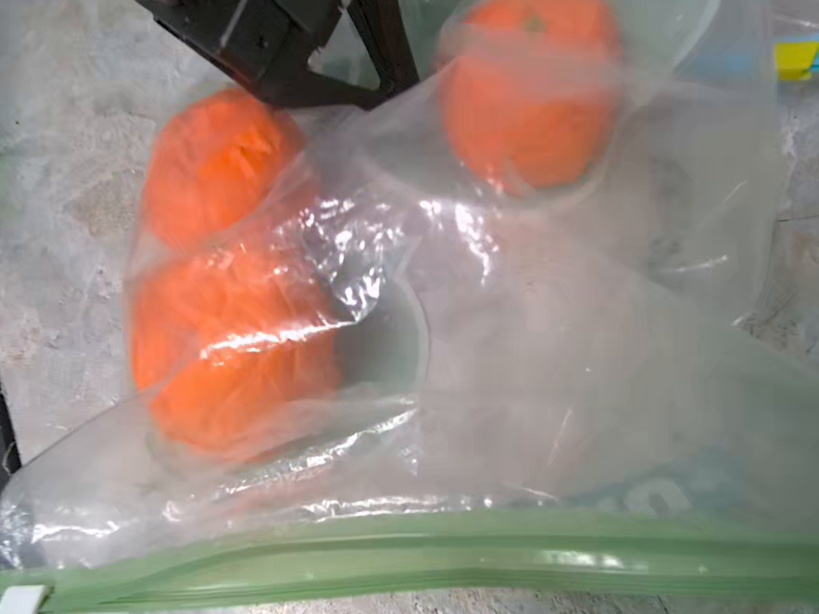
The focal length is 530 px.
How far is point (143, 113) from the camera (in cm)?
27.7
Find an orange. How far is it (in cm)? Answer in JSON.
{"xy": [225, 148], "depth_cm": 18.1}
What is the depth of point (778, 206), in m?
0.190
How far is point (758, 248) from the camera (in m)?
0.186
